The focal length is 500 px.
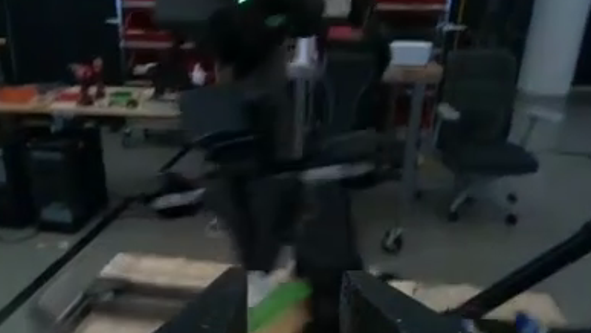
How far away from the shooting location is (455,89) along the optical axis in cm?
336.8

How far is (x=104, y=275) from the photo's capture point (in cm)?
79.2

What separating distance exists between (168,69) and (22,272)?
157.4 centimetres

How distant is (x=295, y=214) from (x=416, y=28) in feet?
13.01

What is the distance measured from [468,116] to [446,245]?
0.96 m

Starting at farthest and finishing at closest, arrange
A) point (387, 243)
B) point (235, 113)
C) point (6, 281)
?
point (387, 243), point (6, 281), point (235, 113)

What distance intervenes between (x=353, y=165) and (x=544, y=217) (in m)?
3.37

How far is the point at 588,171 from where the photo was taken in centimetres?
427.8

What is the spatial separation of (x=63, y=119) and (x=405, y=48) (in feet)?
6.82

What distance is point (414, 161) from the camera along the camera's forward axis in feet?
10.08

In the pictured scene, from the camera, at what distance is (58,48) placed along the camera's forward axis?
14.493 feet

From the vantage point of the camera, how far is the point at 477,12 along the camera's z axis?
500.0 centimetres

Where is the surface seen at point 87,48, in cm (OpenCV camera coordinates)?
(-188.6, -107.2, 443.7)

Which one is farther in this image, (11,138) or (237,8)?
(11,138)

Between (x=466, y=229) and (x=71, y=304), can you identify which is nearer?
(x=71, y=304)

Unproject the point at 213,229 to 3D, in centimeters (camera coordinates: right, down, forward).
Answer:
(-51.4, 39.4, 302.4)

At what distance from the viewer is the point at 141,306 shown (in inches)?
28.68

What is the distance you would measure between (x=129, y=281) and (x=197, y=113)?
55.2 centimetres

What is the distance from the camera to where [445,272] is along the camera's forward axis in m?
2.55

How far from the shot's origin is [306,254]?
25.02 inches

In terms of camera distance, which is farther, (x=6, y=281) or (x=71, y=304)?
(x=6, y=281)

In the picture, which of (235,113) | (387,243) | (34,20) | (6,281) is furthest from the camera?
(34,20)

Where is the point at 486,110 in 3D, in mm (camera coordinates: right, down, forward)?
(1241, -357, 3376)
